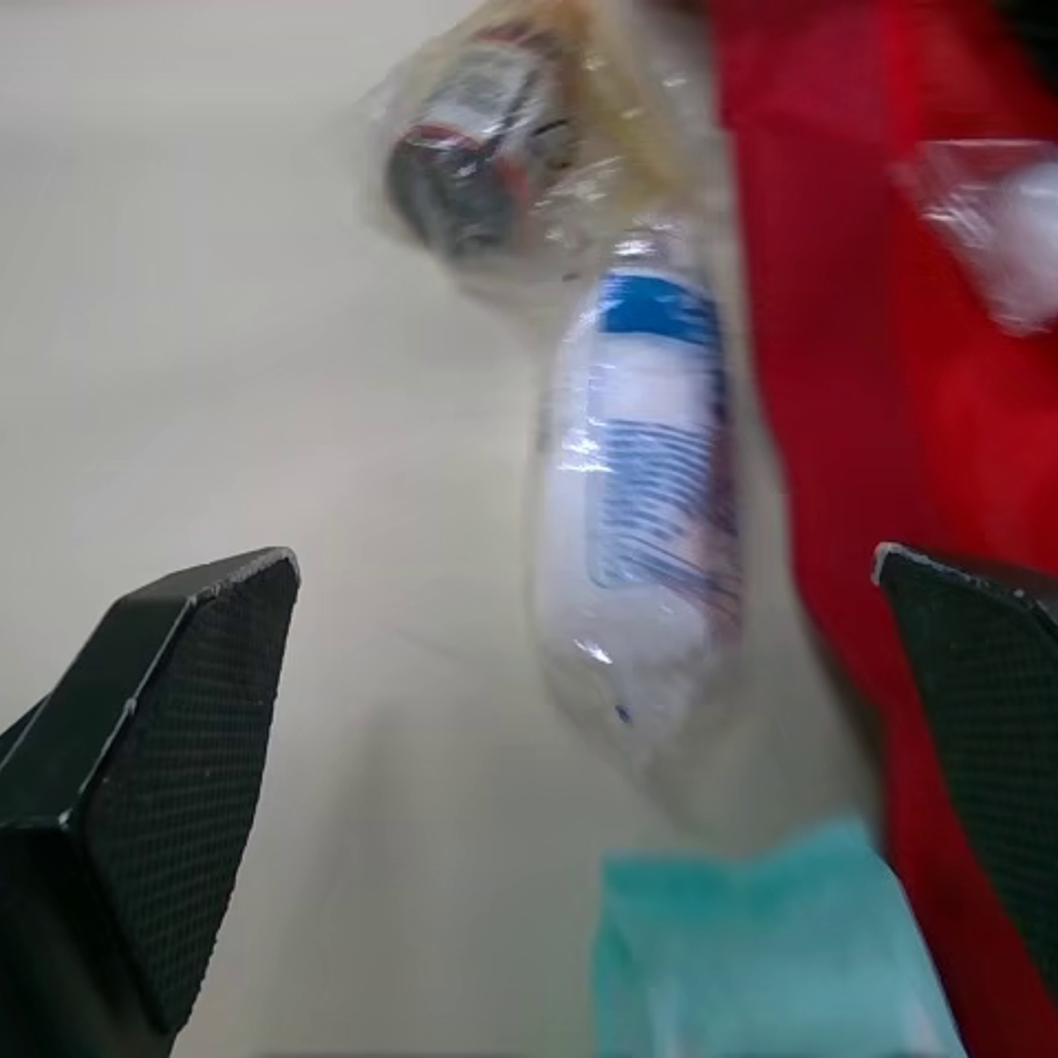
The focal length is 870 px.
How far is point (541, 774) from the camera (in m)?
0.13
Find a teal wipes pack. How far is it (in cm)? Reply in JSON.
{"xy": [757, 959], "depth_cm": 10.6}
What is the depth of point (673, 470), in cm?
14.0
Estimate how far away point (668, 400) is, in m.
0.15
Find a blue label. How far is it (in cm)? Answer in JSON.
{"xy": [646, 532], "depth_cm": 13.9}
